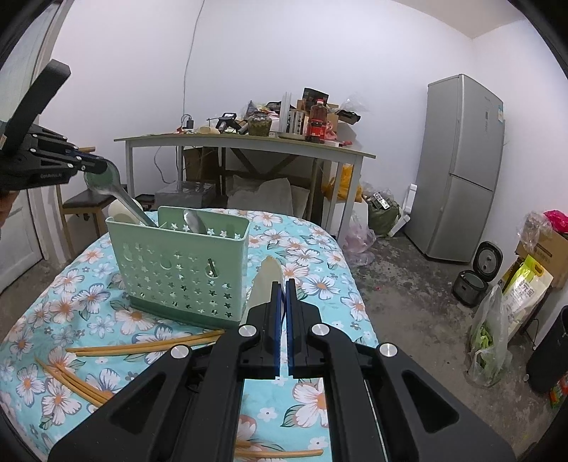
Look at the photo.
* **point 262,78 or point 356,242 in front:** Point 356,242.
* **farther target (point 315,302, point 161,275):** Point 315,302.
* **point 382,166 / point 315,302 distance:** 2.02 meters.
